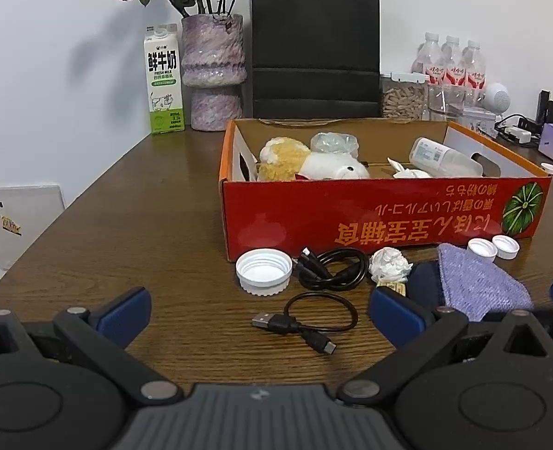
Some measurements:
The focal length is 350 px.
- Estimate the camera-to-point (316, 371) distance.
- 18.9 cm
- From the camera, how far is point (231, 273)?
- 27.3 cm
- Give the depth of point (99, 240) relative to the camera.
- 31.4 cm
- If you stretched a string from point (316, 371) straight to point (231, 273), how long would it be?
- 11.3 cm
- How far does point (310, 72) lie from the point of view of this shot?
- 62.6 cm
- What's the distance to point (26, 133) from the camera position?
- 77.4 cm
